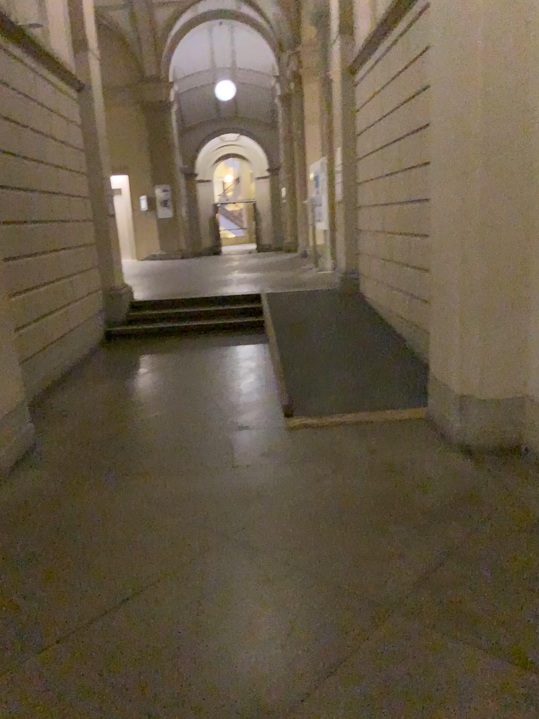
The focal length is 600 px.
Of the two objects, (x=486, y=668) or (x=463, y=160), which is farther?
(x=463, y=160)

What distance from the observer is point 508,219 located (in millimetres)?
3131

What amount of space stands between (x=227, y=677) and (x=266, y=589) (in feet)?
1.55

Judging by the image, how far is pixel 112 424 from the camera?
14.1ft

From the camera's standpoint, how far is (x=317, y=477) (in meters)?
3.25

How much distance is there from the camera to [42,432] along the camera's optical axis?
4227mm

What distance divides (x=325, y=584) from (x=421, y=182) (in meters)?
3.46

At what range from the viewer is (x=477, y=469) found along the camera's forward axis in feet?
10.6

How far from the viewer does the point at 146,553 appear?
2582 mm

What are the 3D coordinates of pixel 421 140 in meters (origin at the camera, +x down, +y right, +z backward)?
(-1.64, 1.19, -4.64)

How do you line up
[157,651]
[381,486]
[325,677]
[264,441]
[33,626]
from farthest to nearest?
[264,441] → [381,486] → [33,626] → [157,651] → [325,677]

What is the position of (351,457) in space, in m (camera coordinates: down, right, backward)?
(0.62, 0.48, -3.48)

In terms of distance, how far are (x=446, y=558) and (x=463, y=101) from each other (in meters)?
2.27

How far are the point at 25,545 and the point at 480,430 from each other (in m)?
2.48

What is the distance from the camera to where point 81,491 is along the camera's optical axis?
127 inches

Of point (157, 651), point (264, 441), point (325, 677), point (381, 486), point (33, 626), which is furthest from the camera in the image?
point (264, 441)

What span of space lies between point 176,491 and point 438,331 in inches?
68.5

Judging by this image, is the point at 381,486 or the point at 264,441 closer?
the point at 381,486

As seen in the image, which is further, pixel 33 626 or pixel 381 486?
pixel 381 486

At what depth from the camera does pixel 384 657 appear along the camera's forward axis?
1.89m

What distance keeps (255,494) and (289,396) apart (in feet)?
4.46

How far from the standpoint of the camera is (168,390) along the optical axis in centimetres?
499

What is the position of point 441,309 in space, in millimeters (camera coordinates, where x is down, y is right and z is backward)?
(-247, 999, -3447)
